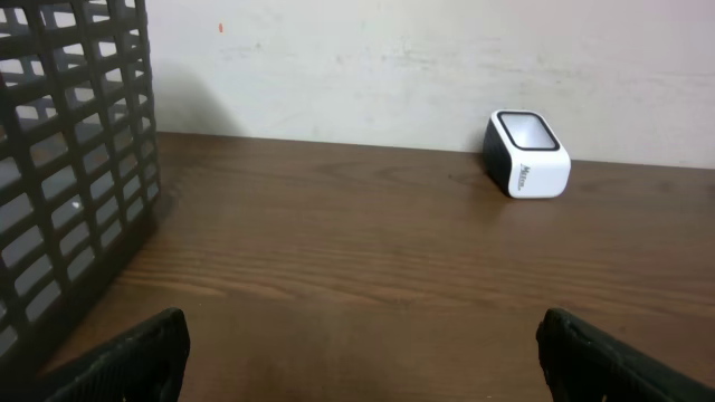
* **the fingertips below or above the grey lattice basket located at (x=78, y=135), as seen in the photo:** below
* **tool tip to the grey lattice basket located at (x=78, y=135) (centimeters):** 24.8
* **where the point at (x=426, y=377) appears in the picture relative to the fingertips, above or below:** below
